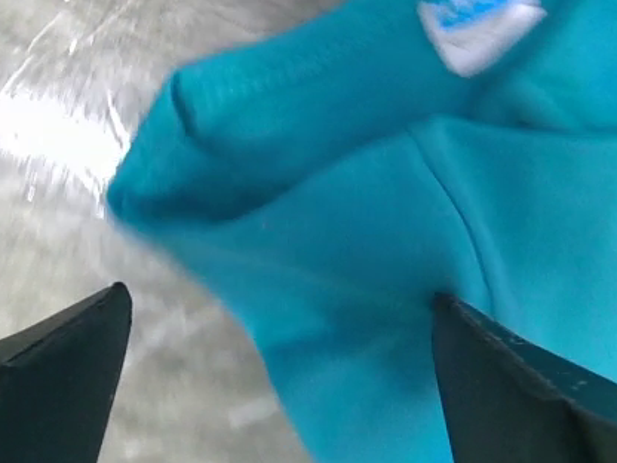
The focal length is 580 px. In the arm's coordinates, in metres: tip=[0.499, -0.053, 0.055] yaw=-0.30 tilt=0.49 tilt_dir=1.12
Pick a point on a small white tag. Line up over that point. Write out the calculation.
Small white tag: pixel (484, 17)
Where the gripper would land: (276, 267)
Gap right in the picture ≈ 0.051 m
Gap up in the picture ≈ 0.069 m
Picture right, in the arm's axes = (cos(yaw), sin(yaw)) = (cos(-0.30), sin(-0.30)) = (0.955, -0.296)
Picture up, in the arm's axes = (-sin(yaw), cos(yaw)) = (0.296, 0.955)
Move = gap right · picture right + gap up · picture up = 0.051 · (0.955, -0.296) + 0.069 · (0.296, 0.955) = (0.069, 0.051) m
Target = tip + move = (0.499, -0.053) + (0.069, 0.051) = (0.568, -0.002) m
Length of the move = √(0.069² + 0.051²) = 0.086 m
Already lined up (within 0.02 m)? 0.086 ≥ 0.02, so no
